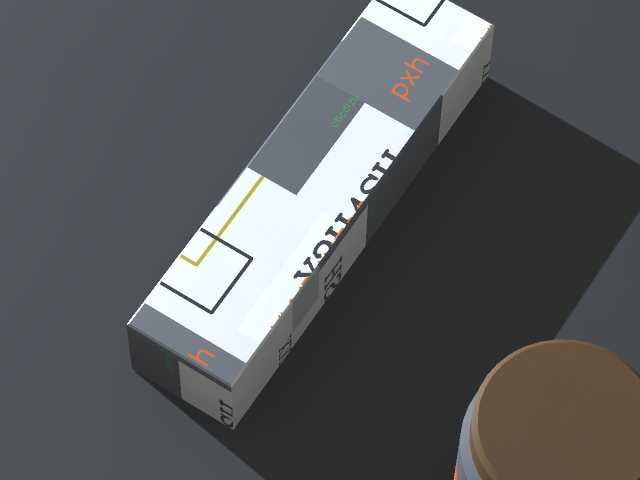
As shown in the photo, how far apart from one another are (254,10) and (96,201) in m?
0.109

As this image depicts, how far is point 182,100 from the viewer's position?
3.484ft

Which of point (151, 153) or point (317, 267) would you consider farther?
point (151, 153)

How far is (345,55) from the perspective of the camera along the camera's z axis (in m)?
1.025

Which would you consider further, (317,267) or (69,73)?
(69,73)

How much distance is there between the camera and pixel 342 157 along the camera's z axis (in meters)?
1.004

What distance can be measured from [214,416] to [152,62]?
6.35 inches

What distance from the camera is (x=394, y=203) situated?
1038 millimetres

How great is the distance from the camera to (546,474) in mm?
876

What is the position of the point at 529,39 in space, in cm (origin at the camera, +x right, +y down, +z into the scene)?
(8.6, -8.2, 107.7)

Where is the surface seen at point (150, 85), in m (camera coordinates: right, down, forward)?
(-0.069, -0.063, 1.065)

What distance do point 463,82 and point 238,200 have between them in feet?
0.354

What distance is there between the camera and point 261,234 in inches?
38.91

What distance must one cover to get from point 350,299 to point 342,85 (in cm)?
8.3

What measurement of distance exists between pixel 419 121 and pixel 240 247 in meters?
0.088

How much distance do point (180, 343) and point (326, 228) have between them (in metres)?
0.072

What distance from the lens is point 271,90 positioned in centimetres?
106.4

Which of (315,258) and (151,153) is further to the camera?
(151,153)

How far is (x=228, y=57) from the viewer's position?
1.071m

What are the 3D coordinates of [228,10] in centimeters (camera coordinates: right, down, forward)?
(-3.8, -9.5, 108.2)

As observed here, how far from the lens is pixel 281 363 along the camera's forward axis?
1.008 meters
